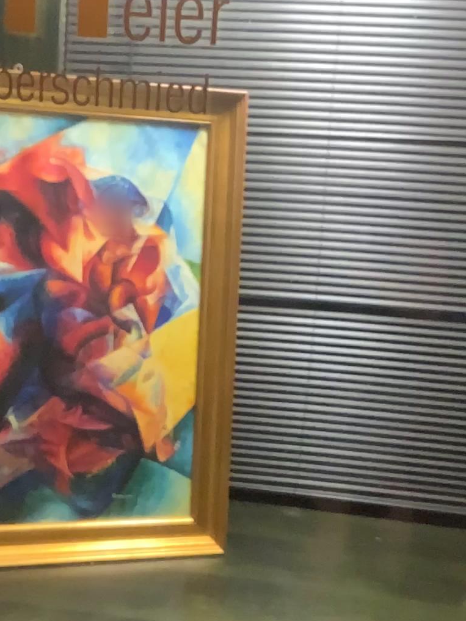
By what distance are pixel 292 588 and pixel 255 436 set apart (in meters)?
0.28

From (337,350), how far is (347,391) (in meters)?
0.08

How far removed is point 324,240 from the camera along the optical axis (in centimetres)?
132

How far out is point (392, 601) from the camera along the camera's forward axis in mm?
1780

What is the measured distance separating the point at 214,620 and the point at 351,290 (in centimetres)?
66

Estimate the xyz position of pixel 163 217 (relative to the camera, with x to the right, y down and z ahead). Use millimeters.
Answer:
(-127, -172, 1813)

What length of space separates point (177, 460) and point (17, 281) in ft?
1.37

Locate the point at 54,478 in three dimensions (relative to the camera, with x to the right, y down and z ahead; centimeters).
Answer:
(-33, 31, 182)

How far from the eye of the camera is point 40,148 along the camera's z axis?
1830 millimetres

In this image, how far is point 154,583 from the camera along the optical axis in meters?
1.77

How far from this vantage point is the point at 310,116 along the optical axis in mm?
1314

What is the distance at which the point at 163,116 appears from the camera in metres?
1.32

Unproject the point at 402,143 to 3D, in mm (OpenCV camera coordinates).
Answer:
(223, -220, 1311)

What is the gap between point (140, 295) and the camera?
1646 mm

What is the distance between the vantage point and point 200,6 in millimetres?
1336

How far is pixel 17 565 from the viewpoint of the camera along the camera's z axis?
1.55m
